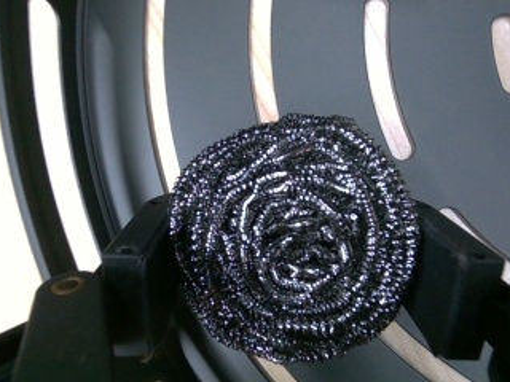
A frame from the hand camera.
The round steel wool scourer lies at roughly 2.4 inches from the camera.
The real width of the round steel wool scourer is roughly 1.8 inches.
